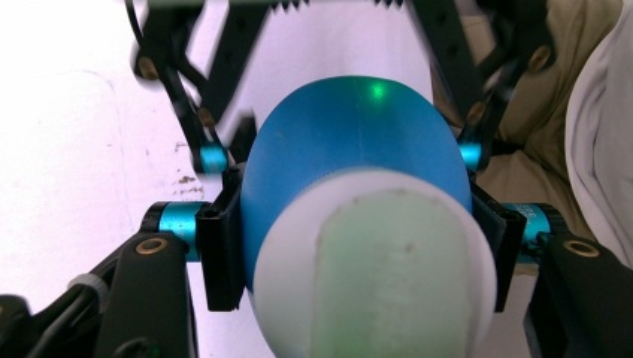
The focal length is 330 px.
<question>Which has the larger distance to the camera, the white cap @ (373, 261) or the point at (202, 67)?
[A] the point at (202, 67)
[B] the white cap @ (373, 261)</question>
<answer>A</answer>
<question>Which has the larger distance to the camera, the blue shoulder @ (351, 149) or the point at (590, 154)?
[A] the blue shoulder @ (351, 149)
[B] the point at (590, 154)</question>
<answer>B</answer>
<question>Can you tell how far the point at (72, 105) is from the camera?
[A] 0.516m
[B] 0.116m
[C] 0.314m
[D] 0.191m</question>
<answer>C</answer>
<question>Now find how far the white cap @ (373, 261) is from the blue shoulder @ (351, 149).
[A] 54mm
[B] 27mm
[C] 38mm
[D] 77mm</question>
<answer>B</answer>
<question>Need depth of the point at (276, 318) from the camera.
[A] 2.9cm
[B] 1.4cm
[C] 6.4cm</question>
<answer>C</answer>
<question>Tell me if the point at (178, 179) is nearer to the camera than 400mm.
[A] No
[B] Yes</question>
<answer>B</answer>
